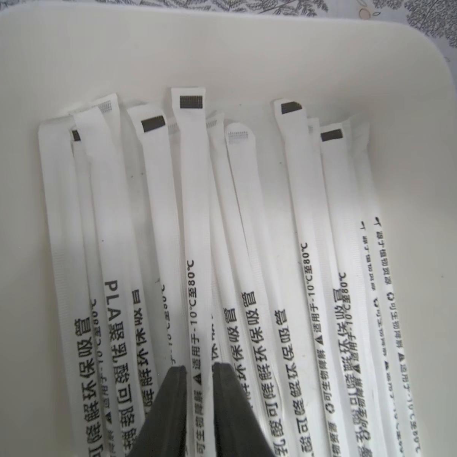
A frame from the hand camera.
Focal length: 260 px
What's the distance from the claw tips to the box at <63, 71>?
A) 11.8 centimeters B) 22.0 centimeters
A

